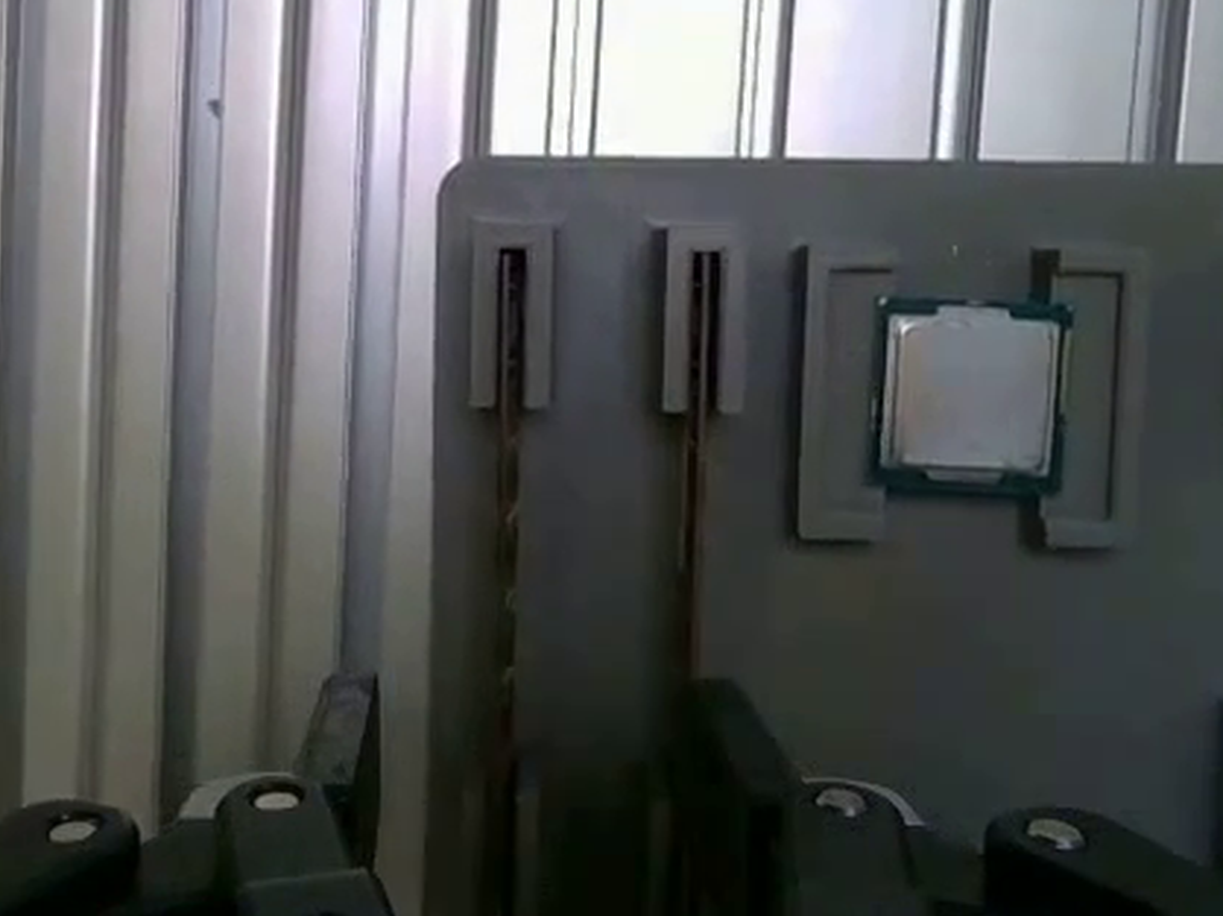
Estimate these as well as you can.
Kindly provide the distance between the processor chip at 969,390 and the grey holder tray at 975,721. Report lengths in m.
approx 0.070 meters
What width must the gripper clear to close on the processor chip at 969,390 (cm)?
About 3.5 centimeters.
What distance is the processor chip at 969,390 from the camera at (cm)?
Close to 22.0 centimeters.
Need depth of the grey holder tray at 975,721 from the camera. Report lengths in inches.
That's 9.3 inches.
